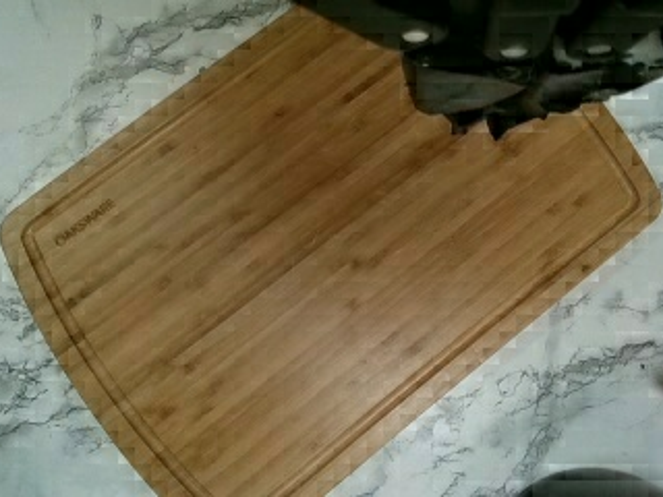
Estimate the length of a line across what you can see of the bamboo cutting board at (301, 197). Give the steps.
Actual size: about 29.3 cm
Endpoints: (205, 69), (446, 390)
Apparent size = sqrt((446 - 205)^2 + (390 - 69)^2) = 401 px
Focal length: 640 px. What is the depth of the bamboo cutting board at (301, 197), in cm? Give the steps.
Distance from the camera = focal length * actual size / apparent size = 640 * 29.3 / 401 = 46.8 cm
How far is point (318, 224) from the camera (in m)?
0.458
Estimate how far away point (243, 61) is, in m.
0.481
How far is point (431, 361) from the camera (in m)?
0.443
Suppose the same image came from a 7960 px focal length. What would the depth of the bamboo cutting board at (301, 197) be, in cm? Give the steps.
Distance from the camera = focal length * actual size / apparent size = 7960 * 29.3 / 401 = 581.6 cm
